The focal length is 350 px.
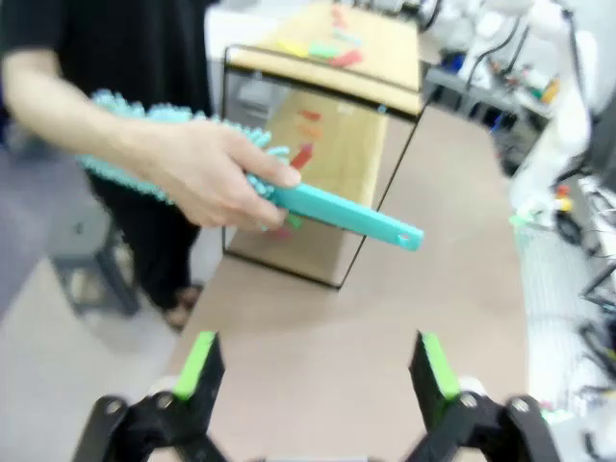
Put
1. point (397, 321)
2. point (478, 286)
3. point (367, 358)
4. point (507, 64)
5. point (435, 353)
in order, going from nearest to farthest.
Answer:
1. point (435, 353)
2. point (367, 358)
3. point (397, 321)
4. point (478, 286)
5. point (507, 64)

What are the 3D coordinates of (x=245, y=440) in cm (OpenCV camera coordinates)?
(-8.8, 26.7, 40.2)

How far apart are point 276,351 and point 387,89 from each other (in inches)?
14.85

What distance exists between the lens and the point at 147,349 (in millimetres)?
1240

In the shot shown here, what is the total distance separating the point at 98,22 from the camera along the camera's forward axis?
359 mm

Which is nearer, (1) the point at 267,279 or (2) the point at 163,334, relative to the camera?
(1) the point at 267,279

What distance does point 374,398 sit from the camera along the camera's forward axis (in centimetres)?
46.9

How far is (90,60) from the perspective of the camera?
0.39 m

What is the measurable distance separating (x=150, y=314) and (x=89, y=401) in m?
0.46

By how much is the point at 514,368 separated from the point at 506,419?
57.9cm

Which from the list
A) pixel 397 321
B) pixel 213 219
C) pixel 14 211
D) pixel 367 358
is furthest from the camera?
pixel 14 211

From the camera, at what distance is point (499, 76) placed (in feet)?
6.55

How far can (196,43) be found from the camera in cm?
53.1

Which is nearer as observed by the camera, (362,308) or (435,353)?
(435,353)

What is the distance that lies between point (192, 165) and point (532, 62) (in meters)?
3.57

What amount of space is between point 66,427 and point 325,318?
1.19 meters

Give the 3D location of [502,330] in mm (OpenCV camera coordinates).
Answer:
(361, 177, 581)

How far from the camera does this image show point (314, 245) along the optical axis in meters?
0.62

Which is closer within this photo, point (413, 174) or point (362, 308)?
point (362, 308)

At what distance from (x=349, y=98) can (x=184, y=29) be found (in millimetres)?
361

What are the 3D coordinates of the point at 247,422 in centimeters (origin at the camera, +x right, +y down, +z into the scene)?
(-8.7, 24.7, 41.9)

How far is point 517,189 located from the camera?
3.308ft

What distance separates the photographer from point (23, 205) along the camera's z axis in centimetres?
142.3
